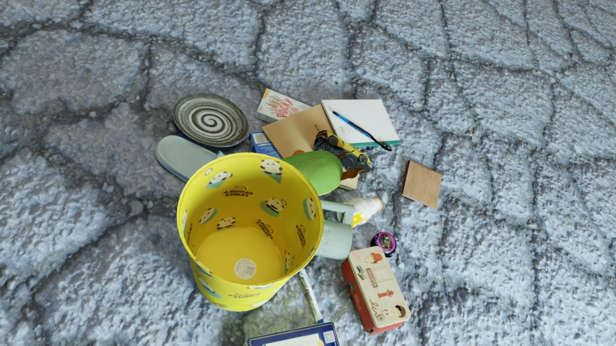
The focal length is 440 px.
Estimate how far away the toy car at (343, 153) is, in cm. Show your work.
Edge pixels: (316, 135), (369, 170)
Actual size ≈ 15.4 cm
Size in pixels = √((369 - 316)² + (170 - 135)²) = 64 px
Depth = focal length · actual size / size in pixels = 440 · 15.4 / 64 = 105.9 cm
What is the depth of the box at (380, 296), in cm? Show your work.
Edge pixels: (359, 249), (391, 329)
Actual size ≈ 18.4 cm
Size in pixels = √((391 - 359)² + (329 - 249)²) = 86 px
Depth = focal length · actual size / size in pixels = 440 · 18.4 / 86 = 94.1 cm
